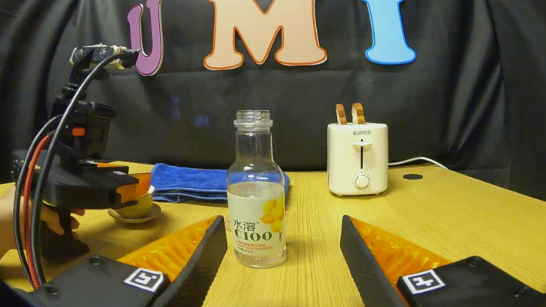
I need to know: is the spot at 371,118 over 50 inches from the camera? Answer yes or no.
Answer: no
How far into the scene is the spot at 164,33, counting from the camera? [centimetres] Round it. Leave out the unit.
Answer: 58
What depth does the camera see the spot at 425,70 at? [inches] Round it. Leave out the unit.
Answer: 21
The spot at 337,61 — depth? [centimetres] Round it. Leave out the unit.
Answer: 57
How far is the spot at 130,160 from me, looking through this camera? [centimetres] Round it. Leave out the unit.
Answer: 74
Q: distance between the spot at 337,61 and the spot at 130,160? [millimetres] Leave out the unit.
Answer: 816
